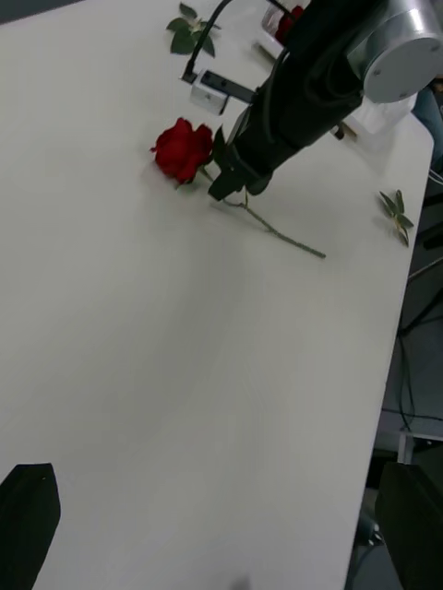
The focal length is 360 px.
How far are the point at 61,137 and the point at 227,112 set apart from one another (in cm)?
30.1

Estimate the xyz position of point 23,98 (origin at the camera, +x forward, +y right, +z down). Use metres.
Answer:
(0.440, -0.241, -0.243)

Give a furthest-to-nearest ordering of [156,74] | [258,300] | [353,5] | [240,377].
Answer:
[156,74], [258,300], [240,377], [353,5]

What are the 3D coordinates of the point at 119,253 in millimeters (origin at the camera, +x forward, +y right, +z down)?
(420, -116, -49)

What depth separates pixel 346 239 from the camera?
25.28 inches

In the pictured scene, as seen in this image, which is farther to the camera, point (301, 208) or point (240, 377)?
point (301, 208)

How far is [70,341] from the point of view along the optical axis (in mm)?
357

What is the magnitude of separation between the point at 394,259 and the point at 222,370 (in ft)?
1.491

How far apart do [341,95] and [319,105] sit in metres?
0.022

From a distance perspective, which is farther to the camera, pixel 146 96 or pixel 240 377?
pixel 146 96

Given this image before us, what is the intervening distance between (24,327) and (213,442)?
224 mm

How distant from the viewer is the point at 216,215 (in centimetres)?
51.5

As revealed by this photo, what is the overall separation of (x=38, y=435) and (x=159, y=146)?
366 millimetres

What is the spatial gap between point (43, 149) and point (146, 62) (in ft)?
0.872

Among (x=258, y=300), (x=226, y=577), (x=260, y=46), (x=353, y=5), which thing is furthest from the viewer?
(x=260, y=46)

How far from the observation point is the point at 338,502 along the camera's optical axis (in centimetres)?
42.8

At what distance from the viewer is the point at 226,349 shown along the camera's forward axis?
43.8cm

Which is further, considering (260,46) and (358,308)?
(260,46)

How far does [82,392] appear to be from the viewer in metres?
0.345

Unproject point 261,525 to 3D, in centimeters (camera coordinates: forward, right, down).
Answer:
(37.6, 4.4, 24.1)

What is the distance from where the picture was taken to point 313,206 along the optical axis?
2.078 ft

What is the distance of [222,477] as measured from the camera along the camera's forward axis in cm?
37.5

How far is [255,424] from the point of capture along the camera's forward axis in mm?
417
